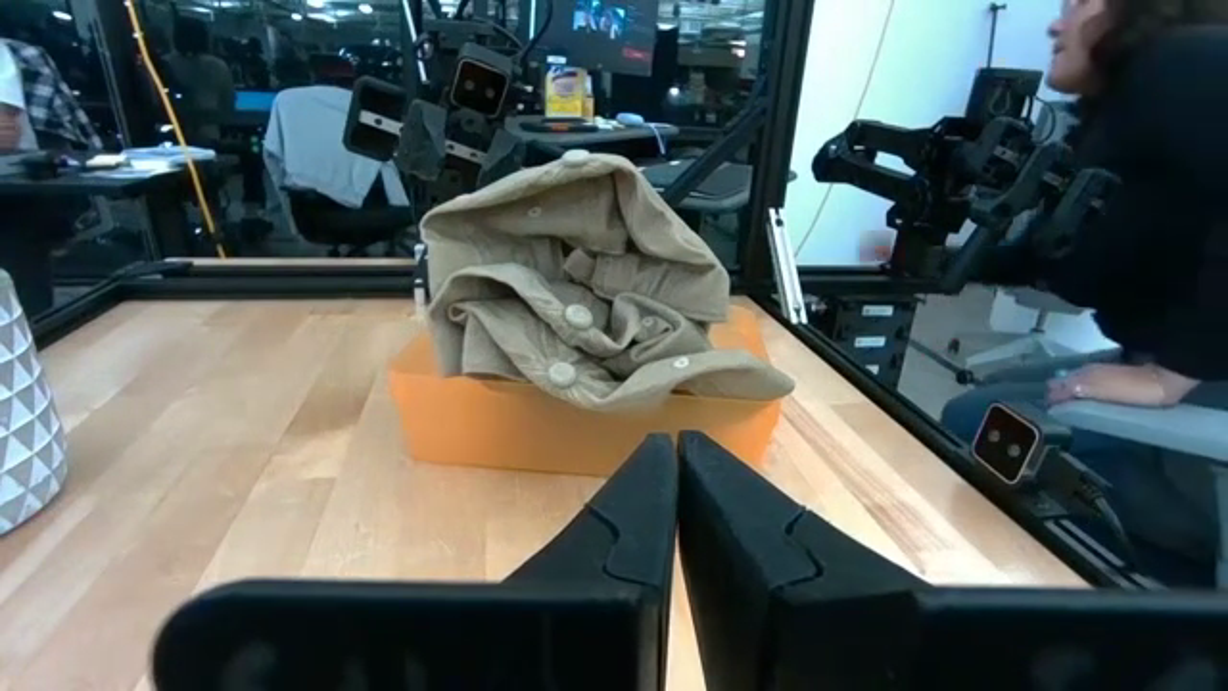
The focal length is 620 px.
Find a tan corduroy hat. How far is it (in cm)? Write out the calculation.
Pixel: (578, 279)
Edges: (433, 293), (723, 271)
Apparent span = √((723 − 433)² + (293 − 271)²) = 291 px
Physical span ≈ 18.0 cm
Depth = focal length × physical span / apparent span = 620 × 18.0 / 291 = 38.4 cm
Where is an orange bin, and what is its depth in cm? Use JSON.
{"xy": [484, 423], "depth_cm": 41.3}
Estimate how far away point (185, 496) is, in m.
0.369
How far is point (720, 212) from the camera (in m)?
0.827
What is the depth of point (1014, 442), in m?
0.416
